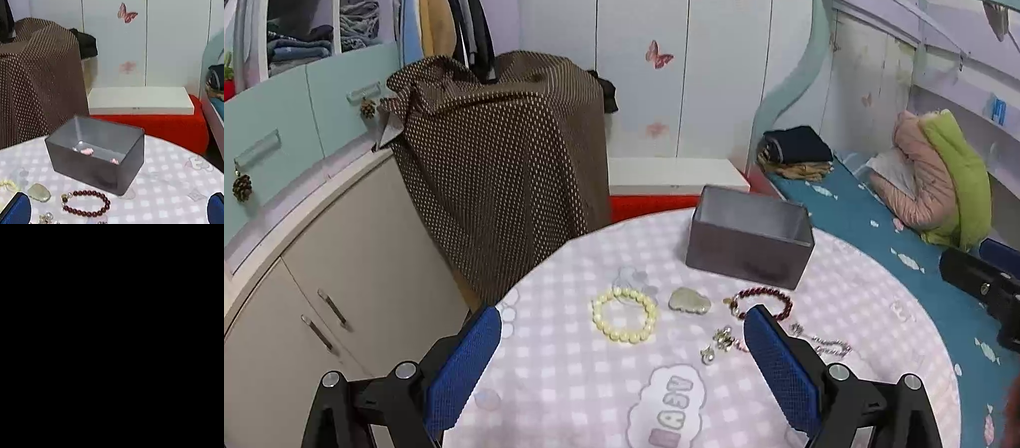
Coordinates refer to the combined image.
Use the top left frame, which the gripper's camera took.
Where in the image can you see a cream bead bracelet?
(0, 192)

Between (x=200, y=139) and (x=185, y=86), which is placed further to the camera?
(x=185, y=86)

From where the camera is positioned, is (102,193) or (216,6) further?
(216,6)

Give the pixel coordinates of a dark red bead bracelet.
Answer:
(86,203)

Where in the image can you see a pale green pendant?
(39, 192)

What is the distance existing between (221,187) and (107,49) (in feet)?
3.98

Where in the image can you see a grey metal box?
(95, 154)

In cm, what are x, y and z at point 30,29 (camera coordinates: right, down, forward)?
(-45.8, -47.7, 113.1)

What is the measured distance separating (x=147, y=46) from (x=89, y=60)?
0.38 metres

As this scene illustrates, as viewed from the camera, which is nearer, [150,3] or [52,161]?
[52,161]

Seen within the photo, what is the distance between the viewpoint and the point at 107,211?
0.30 metres

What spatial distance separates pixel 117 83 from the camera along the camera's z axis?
1490mm

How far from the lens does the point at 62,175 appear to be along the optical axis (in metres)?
0.37

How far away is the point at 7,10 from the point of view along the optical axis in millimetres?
1143

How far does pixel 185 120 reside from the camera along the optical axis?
1.17m

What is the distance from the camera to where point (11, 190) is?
340mm

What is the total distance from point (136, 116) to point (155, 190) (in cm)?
88.8

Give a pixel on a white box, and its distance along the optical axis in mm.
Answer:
(144, 104), 1239 mm

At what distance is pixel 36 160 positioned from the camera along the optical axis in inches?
16.10

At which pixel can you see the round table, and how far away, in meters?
(172, 222), 0.269 meters

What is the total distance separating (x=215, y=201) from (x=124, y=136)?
29.0 cm

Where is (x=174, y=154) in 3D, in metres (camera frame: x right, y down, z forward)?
(0.115, 0.078, 0.394)

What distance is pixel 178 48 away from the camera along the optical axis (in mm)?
1324
